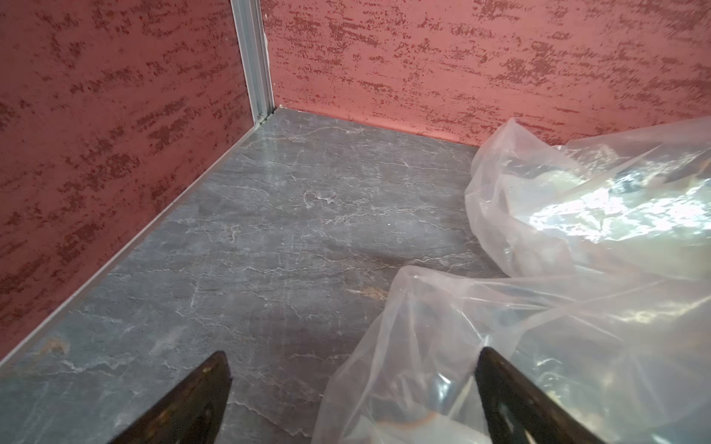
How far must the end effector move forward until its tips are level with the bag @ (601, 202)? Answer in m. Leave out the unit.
0.169
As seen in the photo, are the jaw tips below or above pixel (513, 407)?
above
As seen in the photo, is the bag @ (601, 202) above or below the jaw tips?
above
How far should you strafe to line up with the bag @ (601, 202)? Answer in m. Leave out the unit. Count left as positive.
-0.249
